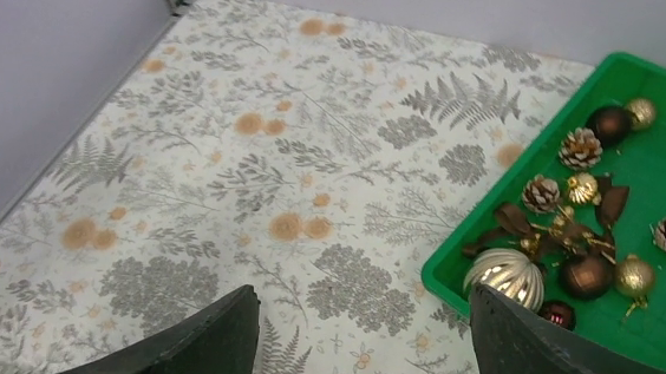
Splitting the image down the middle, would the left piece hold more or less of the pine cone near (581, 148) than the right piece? Less
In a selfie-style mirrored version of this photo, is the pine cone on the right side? No
